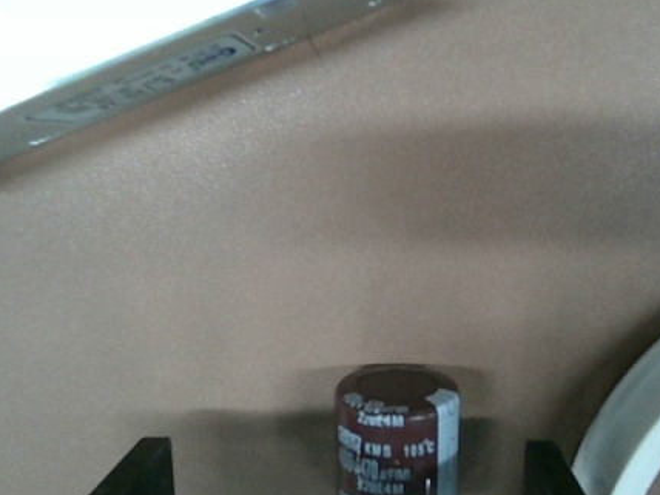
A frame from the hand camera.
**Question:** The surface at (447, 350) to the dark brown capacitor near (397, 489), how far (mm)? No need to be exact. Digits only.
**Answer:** 39

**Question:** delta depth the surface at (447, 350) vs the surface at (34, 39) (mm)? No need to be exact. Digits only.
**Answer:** 37

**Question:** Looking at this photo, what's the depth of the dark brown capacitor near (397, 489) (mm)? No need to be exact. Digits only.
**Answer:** 129

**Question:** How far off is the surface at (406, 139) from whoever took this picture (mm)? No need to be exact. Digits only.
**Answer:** 146

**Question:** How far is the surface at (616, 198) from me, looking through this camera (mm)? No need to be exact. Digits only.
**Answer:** 141

